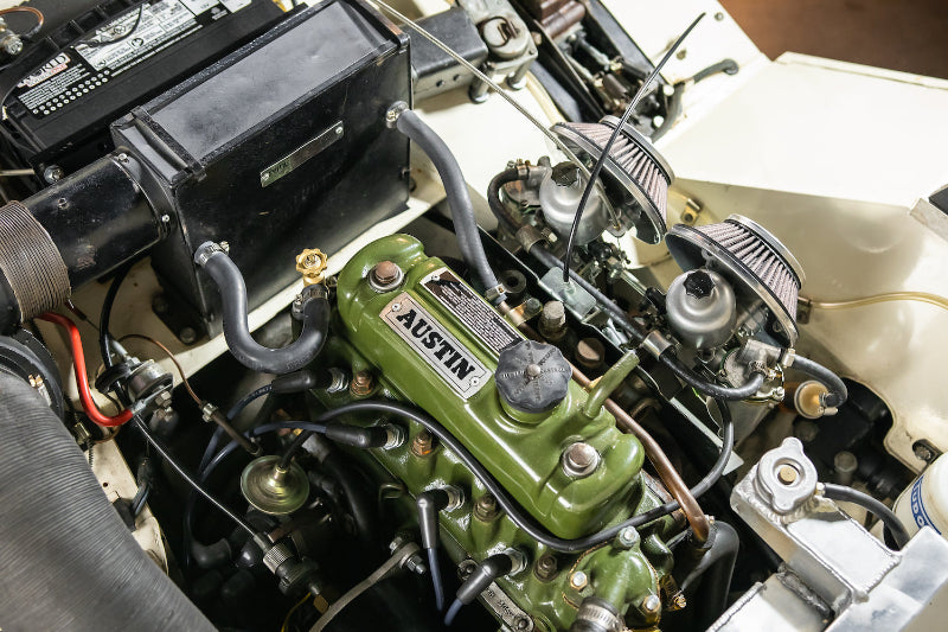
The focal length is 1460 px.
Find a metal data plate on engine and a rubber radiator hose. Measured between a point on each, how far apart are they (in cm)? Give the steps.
Metal data plate on engine: at (436, 345), depth ≈ 132.0 cm
Rubber radiator hose: at (455, 196), depth ≈ 143.0 cm
Offset in the image plane ≈ 14.5 cm
Depth offset = 143.0 − 132.0 = 11.0 cm
Straight-line distance = √(offset in the image plane² + depth offset²) = √(14.5² + 11.0²) = 18.2 cm
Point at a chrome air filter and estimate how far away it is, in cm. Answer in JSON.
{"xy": [744, 265], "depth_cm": 131.3}
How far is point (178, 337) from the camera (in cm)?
149.5
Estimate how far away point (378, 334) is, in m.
1.340
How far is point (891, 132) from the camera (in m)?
1.660
